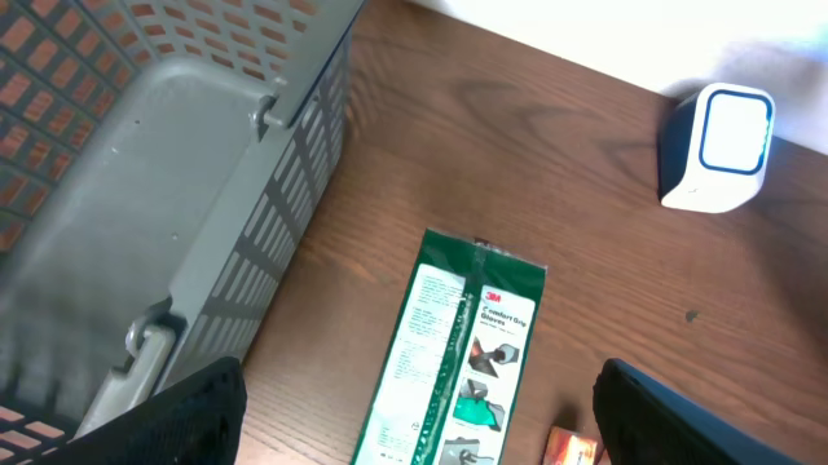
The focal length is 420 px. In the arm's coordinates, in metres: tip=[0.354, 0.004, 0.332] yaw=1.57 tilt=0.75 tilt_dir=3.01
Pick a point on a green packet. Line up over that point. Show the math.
Green packet: at (437, 419)
Where the gripper would land: (375, 360)
Gap right in the image ≈ 0.061 m
Gap up in the image ≈ -0.054 m
Image right, in the arm's axes = (cos(yaw), sin(yaw)) = (cos(1.57), sin(1.57)) = (0.001, 1.000)
Image up, in the arm's axes = (-sin(yaw), cos(yaw)) = (-1.000, 0.001)
Move = gap right × image right + gap up × image up = 0.061 × (0.001, 1.000) + (-0.054) × (-1.000, 0.001) = (0.054, 0.061) m
Target = tip + move = (0.354, 0.004) + (0.054, 0.061) = (0.408, 0.065) m
Length of the move = √(0.054² + 0.061²) = 0.081 m
Lined up already (within 0.02 m)? 0.081 ≥ 0.02, so no
